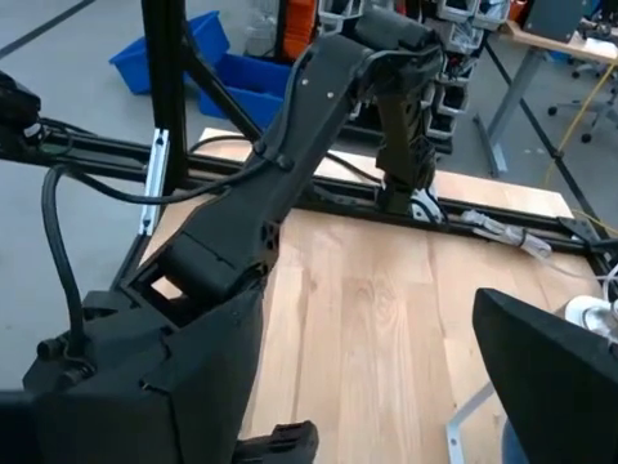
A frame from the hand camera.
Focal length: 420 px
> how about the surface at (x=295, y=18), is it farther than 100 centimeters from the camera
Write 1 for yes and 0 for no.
1
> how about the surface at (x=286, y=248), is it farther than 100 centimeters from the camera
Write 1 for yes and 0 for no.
0
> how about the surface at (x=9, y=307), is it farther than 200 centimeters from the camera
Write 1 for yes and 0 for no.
0
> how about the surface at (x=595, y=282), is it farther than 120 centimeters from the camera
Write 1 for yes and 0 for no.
0
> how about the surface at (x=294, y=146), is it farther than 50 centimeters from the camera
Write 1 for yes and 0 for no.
0
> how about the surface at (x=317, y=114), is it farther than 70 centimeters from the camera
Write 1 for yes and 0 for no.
0
